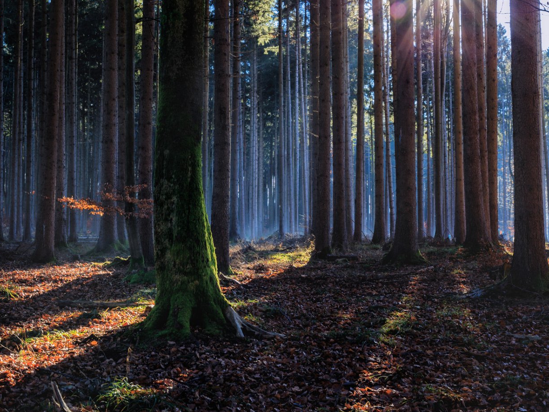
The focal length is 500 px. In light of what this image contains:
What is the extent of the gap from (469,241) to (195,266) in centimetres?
1035

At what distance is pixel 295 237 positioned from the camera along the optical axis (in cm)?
2668

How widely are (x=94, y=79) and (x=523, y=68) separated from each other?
89.4 ft

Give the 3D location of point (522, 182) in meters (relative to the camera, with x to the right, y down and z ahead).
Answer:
(4.10, -0.41, 8.48)

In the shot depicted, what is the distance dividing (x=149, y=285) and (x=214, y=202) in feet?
7.73

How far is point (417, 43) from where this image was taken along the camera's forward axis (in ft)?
74.2

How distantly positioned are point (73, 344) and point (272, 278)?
6.32 meters

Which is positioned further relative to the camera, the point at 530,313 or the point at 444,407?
the point at 530,313

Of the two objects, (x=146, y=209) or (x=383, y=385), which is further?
(x=146, y=209)

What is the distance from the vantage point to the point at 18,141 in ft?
70.0

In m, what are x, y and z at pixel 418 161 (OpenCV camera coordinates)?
(6.70, -2.10, 23.51)

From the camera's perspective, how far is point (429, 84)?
29.2m

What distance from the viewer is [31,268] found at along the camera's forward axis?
1307 cm

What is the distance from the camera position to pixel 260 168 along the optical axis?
37201mm

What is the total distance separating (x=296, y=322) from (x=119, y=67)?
44.6 ft

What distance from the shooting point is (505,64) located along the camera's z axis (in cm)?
4600

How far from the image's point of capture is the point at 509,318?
24.7 ft

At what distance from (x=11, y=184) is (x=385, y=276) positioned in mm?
19507

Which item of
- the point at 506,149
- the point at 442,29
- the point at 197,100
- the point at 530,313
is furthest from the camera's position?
the point at 506,149

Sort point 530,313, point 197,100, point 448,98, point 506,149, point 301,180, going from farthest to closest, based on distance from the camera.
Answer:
point 506,149
point 301,180
point 448,98
point 530,313
point 197,100

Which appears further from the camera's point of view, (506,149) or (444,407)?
(506,149)

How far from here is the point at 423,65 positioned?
91.7 ft

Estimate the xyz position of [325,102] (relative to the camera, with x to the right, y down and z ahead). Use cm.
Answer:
(149, -305, 1457)
